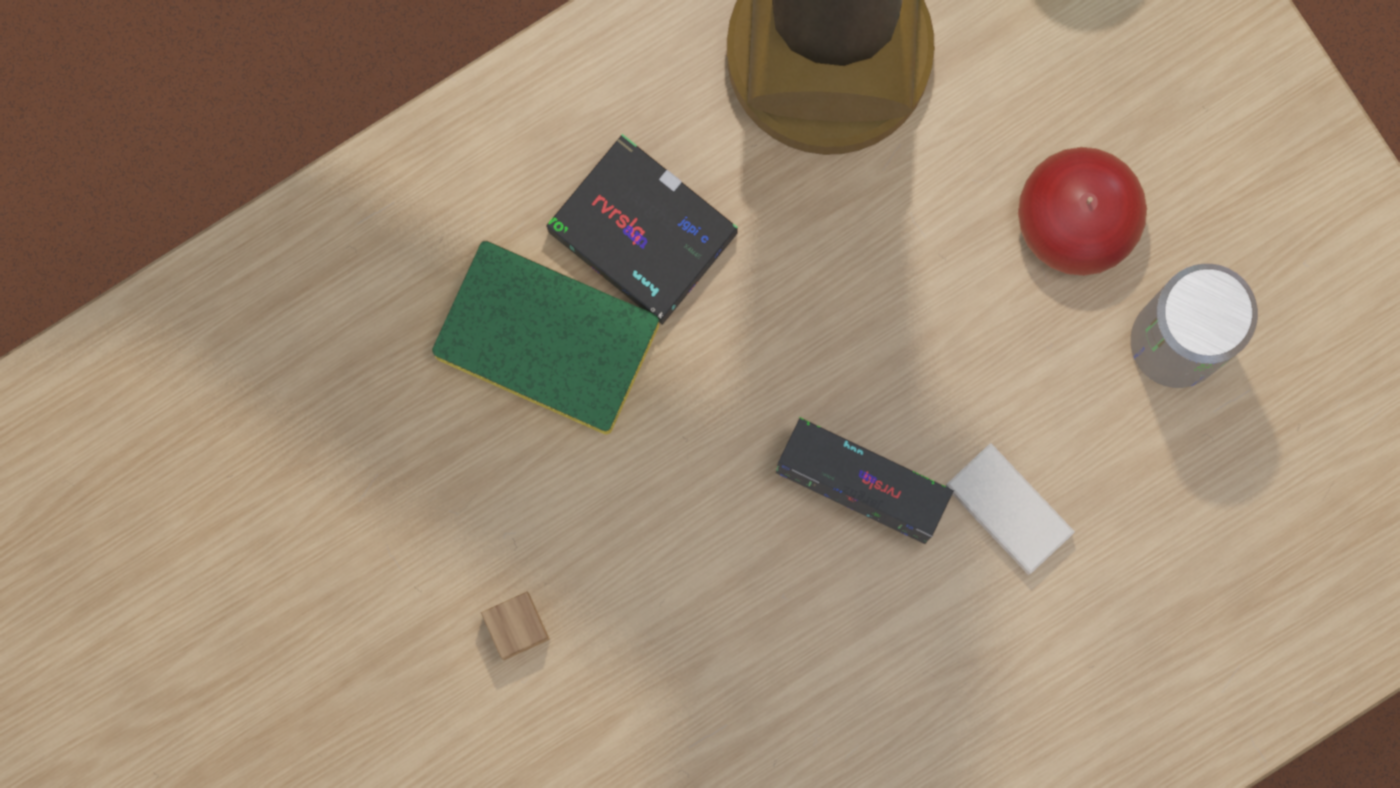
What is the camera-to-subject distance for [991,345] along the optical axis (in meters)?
2.080

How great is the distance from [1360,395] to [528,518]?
1.542ft

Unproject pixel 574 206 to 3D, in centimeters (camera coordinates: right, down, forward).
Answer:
(-7.0, -10.4, 206.0)

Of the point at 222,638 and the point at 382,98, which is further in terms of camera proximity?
the point at 382,98

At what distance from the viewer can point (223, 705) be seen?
2.061m

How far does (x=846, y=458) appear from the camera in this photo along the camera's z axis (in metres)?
2.000

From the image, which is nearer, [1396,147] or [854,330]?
[854,330]

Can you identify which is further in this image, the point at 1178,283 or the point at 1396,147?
the point at 1396,147

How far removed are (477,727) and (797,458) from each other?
23.9 cm

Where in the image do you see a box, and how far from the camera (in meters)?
(642,229), 2.058 meters

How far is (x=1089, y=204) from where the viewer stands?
79.61 inches

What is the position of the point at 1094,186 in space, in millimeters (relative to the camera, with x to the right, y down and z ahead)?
(215, -113, 2024)

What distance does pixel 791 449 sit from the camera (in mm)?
2001

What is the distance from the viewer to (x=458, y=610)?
2.066 m

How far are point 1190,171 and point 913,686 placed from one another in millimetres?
329

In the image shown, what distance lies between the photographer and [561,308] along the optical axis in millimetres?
2056

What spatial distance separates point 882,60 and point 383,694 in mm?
449

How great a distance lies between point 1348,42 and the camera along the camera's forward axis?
3.022m
